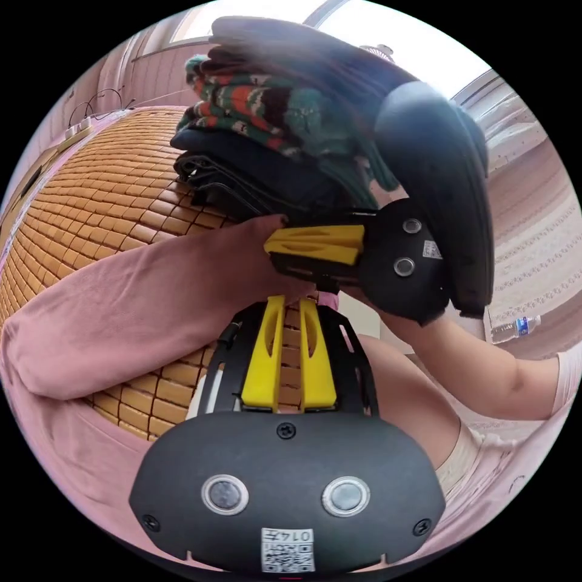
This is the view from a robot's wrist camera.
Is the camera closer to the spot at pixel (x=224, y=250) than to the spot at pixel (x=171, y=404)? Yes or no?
no

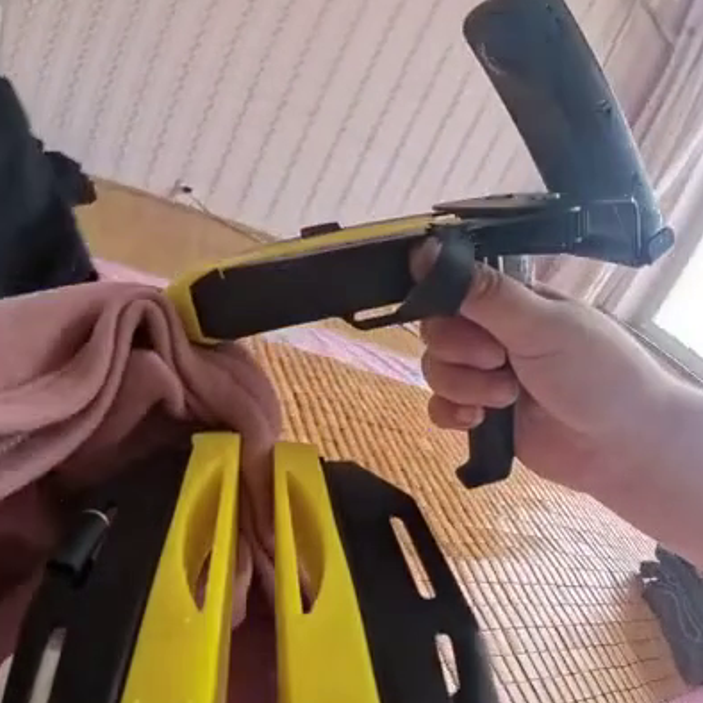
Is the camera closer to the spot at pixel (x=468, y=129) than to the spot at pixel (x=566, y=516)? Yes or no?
no

